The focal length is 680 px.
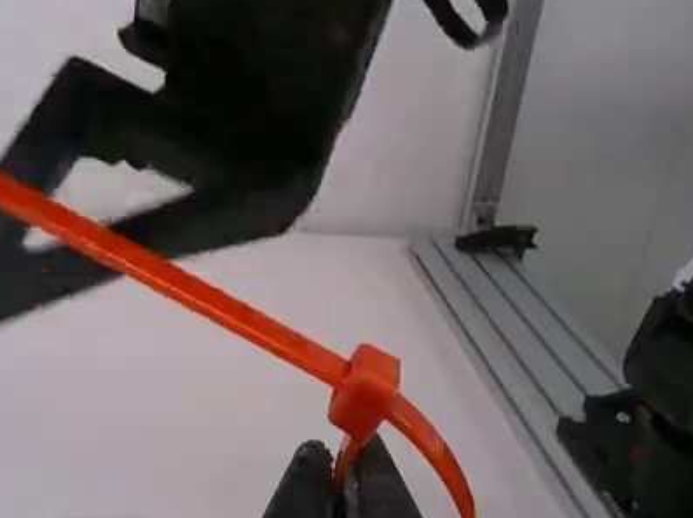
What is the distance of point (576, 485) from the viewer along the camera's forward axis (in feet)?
1.698

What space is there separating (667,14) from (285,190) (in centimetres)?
90.2

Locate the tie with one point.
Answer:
(182,288)

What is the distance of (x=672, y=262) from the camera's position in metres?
1.063

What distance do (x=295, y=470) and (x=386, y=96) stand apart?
2.743 feet

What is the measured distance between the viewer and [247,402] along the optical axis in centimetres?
59.3

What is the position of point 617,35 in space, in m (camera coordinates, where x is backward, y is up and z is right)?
(-0.883, 0.294, 0.356)

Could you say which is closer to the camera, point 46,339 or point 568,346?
point 46,339

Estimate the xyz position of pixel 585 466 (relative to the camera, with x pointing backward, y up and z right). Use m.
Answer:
(-0.511, -0.153, 0.176)

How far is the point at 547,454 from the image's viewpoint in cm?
55.2

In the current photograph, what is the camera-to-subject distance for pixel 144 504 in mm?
474

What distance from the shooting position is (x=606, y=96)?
0.919 meters

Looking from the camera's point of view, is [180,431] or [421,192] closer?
[180,431]

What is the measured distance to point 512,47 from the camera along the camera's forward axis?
835 mm

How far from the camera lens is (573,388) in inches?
24.14

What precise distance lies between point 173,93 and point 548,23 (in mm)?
803

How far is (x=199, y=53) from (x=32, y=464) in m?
0.435

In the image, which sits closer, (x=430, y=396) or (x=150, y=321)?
(x=430, y=396)
